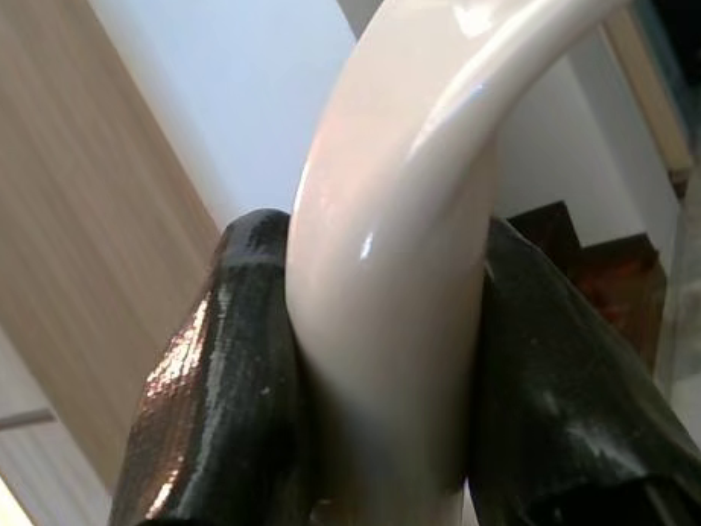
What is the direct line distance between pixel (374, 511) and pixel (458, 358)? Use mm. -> approximately 22 mm
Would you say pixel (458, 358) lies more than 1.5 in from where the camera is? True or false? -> true
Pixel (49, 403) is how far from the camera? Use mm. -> approximately 886 mm
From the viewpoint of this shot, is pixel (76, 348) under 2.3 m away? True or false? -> true
